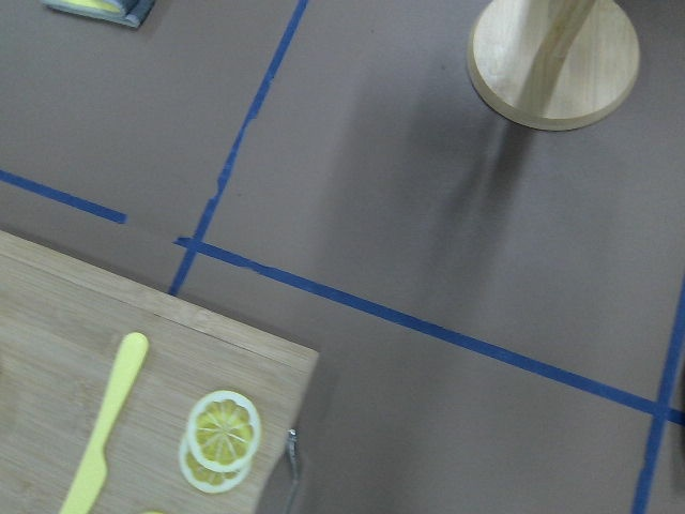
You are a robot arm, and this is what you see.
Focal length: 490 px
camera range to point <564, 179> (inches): 17
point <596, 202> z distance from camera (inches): 16
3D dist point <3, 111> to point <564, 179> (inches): 21
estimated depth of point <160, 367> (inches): 16
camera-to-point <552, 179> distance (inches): 17
